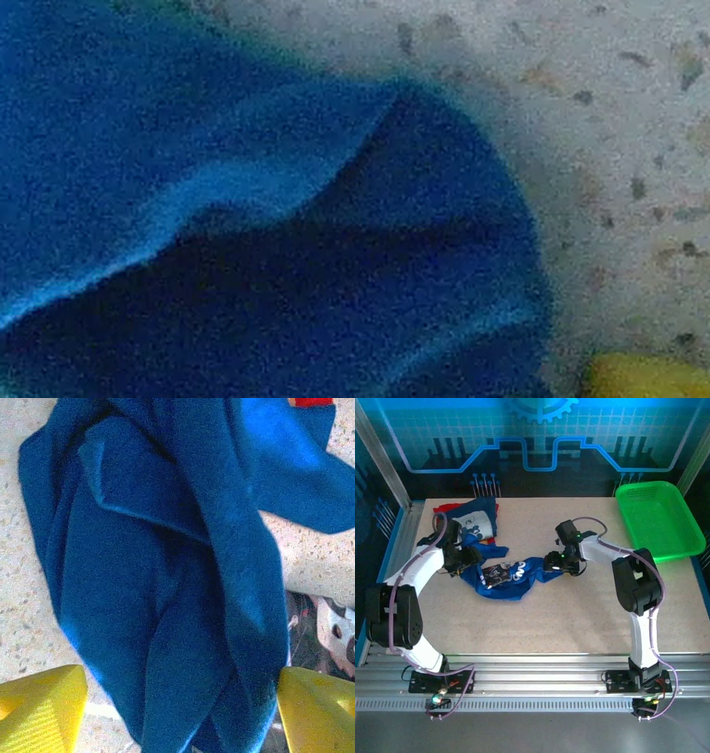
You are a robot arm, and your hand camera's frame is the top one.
how far from the folded blue sleeve at column 296, row 353 are the gripper tips right now
Answer:
approximately 1.3 cm
